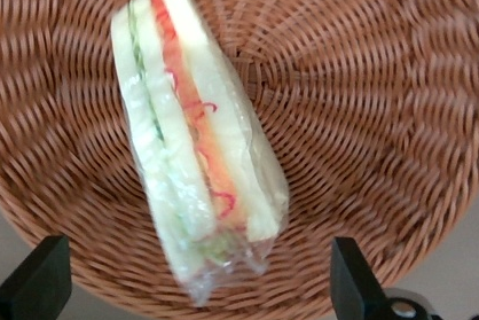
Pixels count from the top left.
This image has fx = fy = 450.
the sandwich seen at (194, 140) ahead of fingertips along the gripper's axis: 0.032 metres
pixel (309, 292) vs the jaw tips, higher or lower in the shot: Lower
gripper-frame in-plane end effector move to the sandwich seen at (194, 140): Left: 0.006 metres / up: 0.031 metres
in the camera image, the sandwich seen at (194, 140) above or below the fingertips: Above
